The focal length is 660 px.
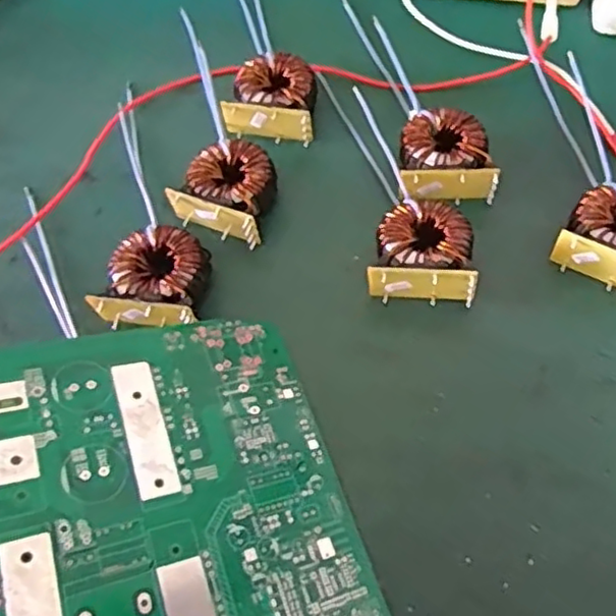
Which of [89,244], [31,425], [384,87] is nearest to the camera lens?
[31,425]

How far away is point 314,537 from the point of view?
1.351ft

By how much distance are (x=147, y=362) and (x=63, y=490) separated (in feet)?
0.312

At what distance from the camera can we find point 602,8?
0.601m

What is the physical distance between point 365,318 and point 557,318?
0.142 meters

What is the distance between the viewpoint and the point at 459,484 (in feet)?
1.417

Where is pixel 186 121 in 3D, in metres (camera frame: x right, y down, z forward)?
(-0.114, -0.178, 0.629)

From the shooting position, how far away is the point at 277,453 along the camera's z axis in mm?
436

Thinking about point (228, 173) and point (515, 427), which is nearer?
point (515, 427)

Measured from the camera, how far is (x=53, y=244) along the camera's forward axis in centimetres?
53.8

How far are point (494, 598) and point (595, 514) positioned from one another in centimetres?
8.4

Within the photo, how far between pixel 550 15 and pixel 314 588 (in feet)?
1.737

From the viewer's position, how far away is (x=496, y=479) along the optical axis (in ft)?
1.417

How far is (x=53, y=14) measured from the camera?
2.288 ft

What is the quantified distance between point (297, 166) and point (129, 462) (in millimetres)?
291

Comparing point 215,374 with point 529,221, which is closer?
point 215,374

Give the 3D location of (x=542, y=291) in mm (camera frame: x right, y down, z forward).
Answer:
(177, -13, 490)

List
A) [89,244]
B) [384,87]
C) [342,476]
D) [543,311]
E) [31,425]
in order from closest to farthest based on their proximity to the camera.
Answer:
[31,425] → [342,476] → [543,311] → [89,244] → [384,87]

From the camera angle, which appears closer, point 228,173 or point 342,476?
point 342,476

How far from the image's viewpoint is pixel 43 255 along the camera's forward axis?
0.530 metres

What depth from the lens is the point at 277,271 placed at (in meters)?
0.520

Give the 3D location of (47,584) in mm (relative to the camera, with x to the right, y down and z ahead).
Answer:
(-133, 141, 352)

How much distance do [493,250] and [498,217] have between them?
37mm
